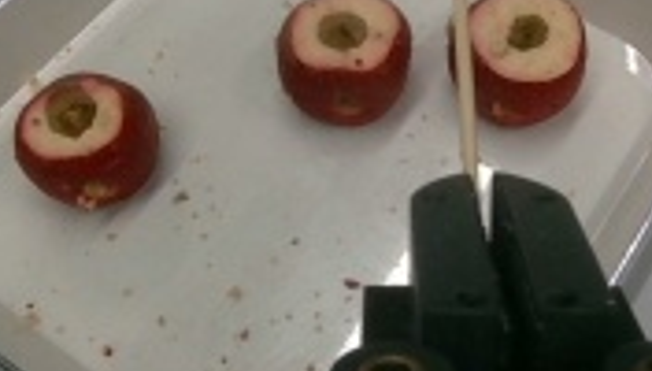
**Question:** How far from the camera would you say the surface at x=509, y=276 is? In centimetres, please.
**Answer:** 8.5

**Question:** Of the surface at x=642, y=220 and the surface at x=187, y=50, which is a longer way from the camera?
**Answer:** surface at x=187, y=50

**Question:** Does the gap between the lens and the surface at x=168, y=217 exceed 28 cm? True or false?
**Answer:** false

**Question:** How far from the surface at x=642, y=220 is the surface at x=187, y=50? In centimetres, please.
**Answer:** 11.5

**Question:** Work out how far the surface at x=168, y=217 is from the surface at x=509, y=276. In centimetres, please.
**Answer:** 11.0

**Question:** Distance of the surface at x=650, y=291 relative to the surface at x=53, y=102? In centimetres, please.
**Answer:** 13.3

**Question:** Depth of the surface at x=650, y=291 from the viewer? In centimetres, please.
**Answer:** 16.5

